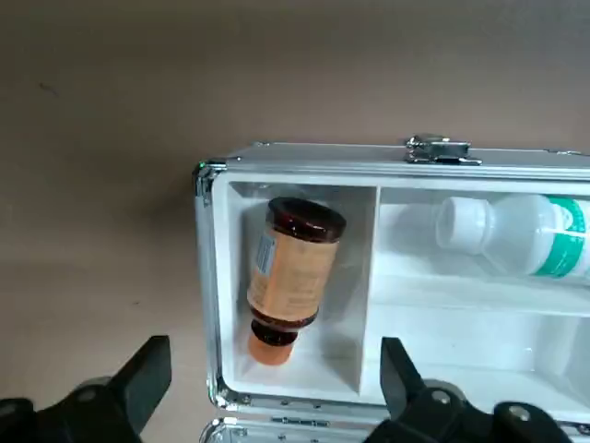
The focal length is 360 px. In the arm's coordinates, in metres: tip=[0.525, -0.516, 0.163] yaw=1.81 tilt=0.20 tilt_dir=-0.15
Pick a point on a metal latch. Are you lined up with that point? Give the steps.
Metal latch: pixel (427, 148)
Going straight down, the gripper lands at: (288, 297)
Offset right in the picture: about 0.067 m
Offset up in the picture: about 0.078 m
Picture right, in the arm's axes = (cos(yaw), sin(yaw)) = (cos(1.81), sin(1.81)) = (-0.237, 0.972)
Picture up, in the arm's axes = (-sin(yaw), cos(yaw)) = (-0.972, -0.237)
Move = offset right * picture right + offset up * picture up = 0.067 * (-0.237, 0.972) + 0.078 * (-0.972, -0.237) = (-0.092, 0.047) m
Target = tip + move = (0.525, -0.516) + (-0.092, 0.047) = (0.433, -0.469) m
Length of the move = sqrt((-0.092)^2 + 0.047^2) = 0.103 m
Lined up (within 0.02 m)? 0.103 >= 0.02, so no
